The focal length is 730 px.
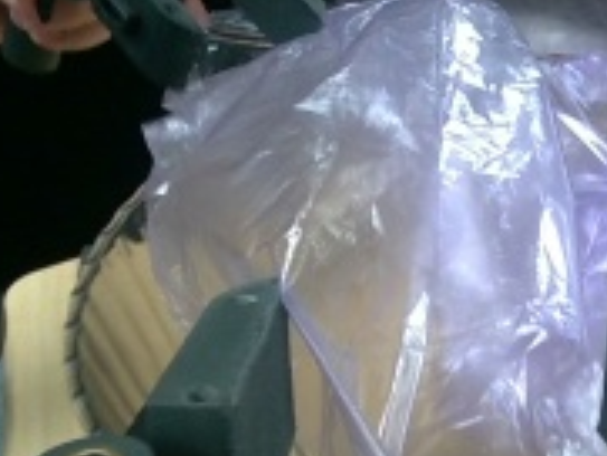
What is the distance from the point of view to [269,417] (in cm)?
8.7

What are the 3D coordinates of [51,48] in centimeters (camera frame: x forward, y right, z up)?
(32.2, -10.2, 7.3)

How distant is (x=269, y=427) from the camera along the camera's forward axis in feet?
0.285

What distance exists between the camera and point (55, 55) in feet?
1.106

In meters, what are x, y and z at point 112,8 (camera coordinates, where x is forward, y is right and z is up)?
(0.231, -0.055, 0.065)

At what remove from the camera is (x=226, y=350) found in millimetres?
83

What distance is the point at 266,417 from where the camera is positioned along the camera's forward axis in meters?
0.086

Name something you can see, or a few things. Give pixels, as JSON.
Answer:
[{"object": "bag", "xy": [555, 176]}, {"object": "bin", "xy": [125, 343]}]

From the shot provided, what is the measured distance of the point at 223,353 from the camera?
82 millimetres

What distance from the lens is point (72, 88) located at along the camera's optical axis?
1.161 meters

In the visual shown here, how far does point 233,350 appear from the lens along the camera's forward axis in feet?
0.271
